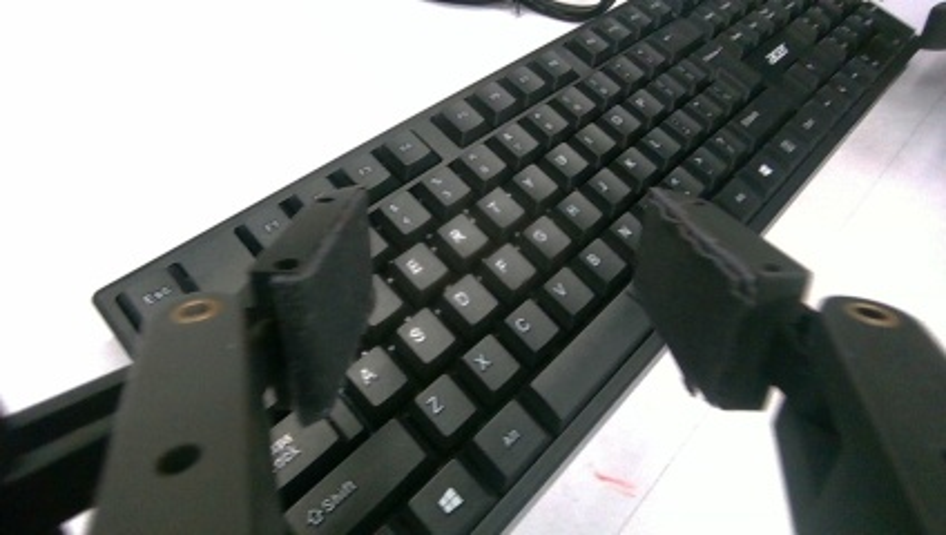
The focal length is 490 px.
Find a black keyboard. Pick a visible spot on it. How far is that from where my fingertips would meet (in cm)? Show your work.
Where the fingertips would meet: at (494, 246), depth ≈ 10.8 cm
Black keyboard: at (690, 96), depth ≈ 22.8 cm
Ahead = object depth - fingertip depth = 22.8 - 10.8 = 12.0 cm
Right of the fingertips ≈ 9.8 cm
Down from the fingertips ≈ -7.6 cm
Distance = sqrt(ahead^2 + right^2 + down^2) = sqrt(12.0^2 + 9.8^2 + (-7.6)^2) = 17.3 cm
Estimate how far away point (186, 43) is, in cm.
21.8
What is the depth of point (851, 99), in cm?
24.8
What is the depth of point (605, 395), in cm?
15.4
